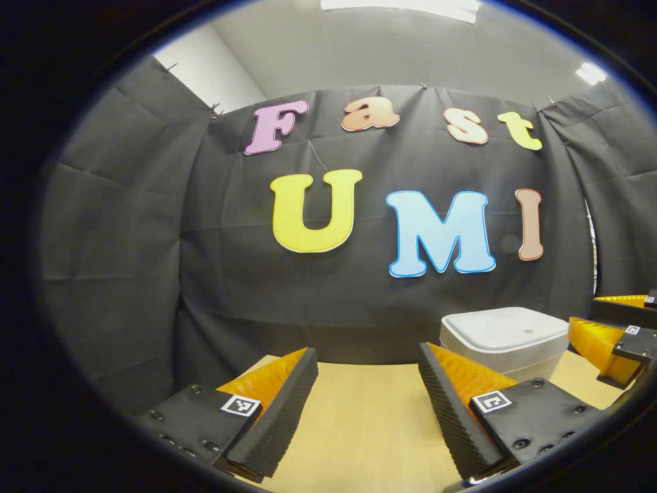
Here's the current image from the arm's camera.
From this vantage point, how far off is the point at x=404, y=356 (inches)?
Answer:
about 27.2 in
camera to the point at x=208, y=185 distance pls
Answer in inches.
Answer:
about 34.0 in
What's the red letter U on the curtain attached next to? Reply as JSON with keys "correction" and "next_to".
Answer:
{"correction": "the U is yellow, not red", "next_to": "blue M"}
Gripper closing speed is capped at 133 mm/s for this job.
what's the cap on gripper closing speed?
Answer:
133 mm/s
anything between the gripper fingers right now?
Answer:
No, gripper's empty
Can you tell how far the wooden table located at x=365, y=418 is from the camera (inches)?
Answer:
about 14.8 in
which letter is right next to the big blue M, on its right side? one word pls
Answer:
I
